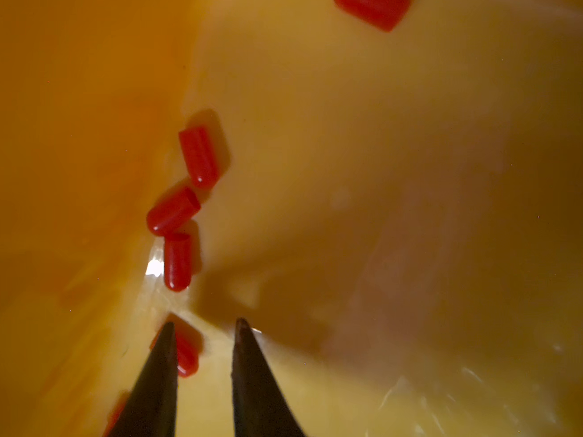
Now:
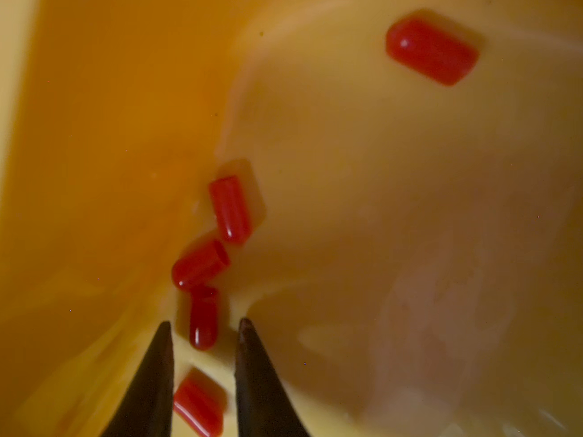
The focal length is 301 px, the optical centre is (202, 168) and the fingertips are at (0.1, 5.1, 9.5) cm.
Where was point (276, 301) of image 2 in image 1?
[244, 245]
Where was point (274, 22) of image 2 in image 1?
out of view
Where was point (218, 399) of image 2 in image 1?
[194, 341]
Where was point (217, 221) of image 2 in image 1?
[187, 169]
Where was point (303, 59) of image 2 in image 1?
[261, 12]
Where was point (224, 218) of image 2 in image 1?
[194, 166]
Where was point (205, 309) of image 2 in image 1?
[179, 252]
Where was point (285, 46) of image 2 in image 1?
out of view
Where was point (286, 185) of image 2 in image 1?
[250, 133]
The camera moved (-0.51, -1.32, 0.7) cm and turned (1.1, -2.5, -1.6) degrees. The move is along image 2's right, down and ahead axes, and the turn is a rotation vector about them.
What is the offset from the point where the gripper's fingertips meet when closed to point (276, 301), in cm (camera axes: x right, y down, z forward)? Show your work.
Match in image 1: (244, 245)
Lens distortion: small
Without the rotation = (244, 245) rotated by (-1.1, 2.5, 1.6) degrees = (255, 253)
Parallax in y = 253 - 301 = -48 px
Pixels from centre = 253 - 168 = 85 px
Depth = (focal length * move down - pixels from centre * move ahead) / parallax = (301 * (-1.32) - 85 * 0.7) / (-48) = (-397.32 - 59.5) / (-48) = -456.82 / (-48) = 9.5 cm
Right of the camera ~ 2.3 cm
Down from the camera ~ 3.9 cm
Offset = (right, down, depth) - fingertips = (2.3, 3.9, 9.5) - (0.1, 5.1, 9.5) = (2.2, -1.2, 0.0) cm
Between the fingers? maybe
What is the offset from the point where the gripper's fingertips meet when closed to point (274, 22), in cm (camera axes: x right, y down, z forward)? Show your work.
Match in image 1: out of view, so can't triangulate
Estimated depth ~ 8.3 cm
Right of the camera ~ 2.0 cm
Down from the camera ~ -3.7 cm
Offset = (right, down, depth) - fingertips = (2.0, -3.7, 8.3) - (0.1, 5.1, 9.5) = (1.9, -8.8, -1.2) cm
Between the fingers? no
